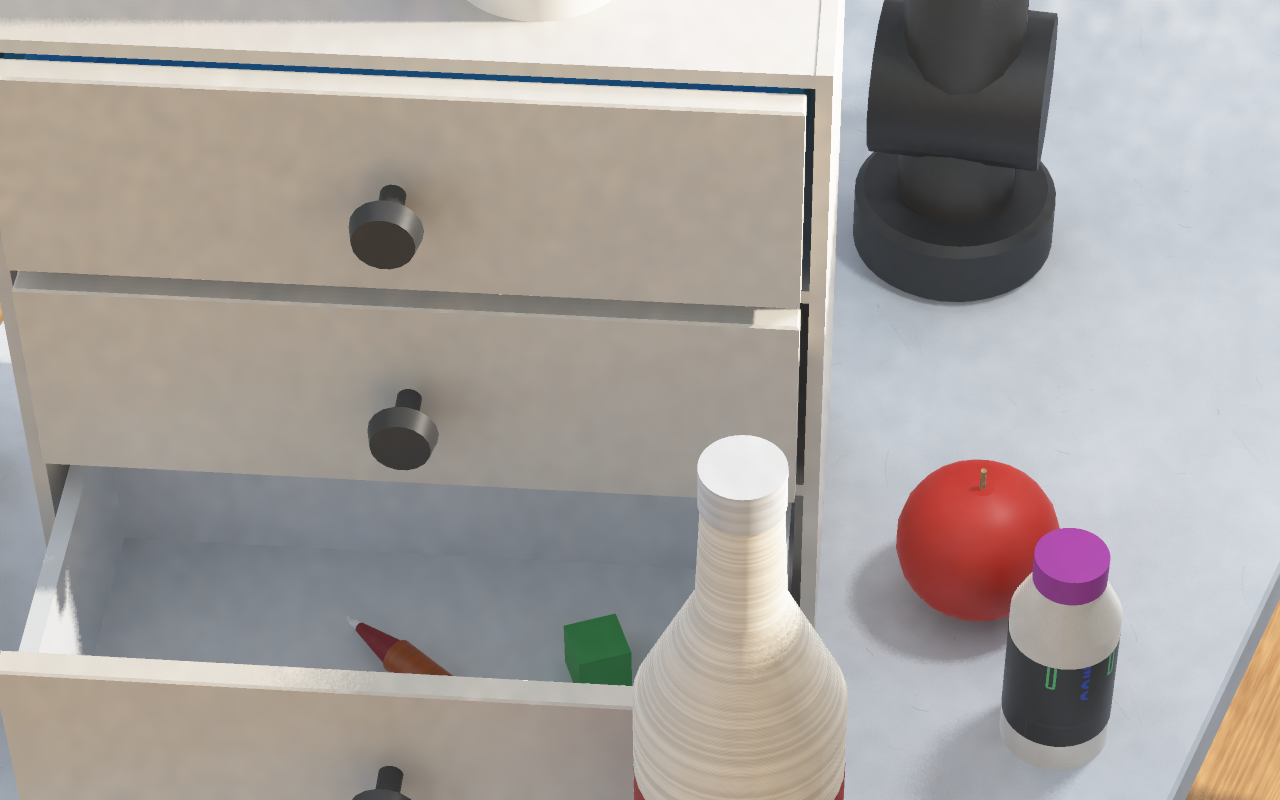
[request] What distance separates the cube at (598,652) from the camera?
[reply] About 147 cm
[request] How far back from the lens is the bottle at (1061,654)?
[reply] About 141 cm
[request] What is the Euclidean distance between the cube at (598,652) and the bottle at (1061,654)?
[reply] About 19 cm
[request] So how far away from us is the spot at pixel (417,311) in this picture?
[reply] About 136 cm
